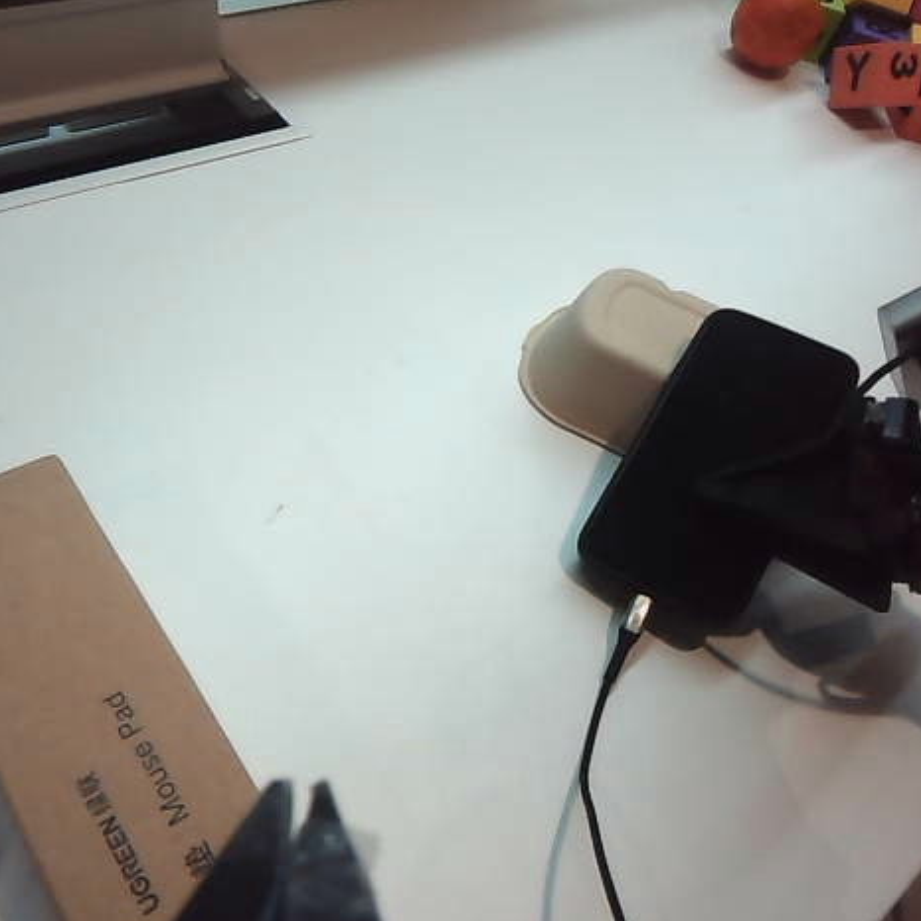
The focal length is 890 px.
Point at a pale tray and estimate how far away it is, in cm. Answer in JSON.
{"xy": [599, 348], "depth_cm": 47.7}
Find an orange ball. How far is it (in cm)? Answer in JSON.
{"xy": [775, 24], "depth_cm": 79.0}
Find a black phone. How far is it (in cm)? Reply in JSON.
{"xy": [716, 465], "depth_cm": 44.4}
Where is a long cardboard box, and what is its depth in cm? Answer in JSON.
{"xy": [56, 651], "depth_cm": 30.0}
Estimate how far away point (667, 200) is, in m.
0.67
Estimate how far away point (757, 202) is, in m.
0.69
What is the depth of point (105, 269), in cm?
50.6
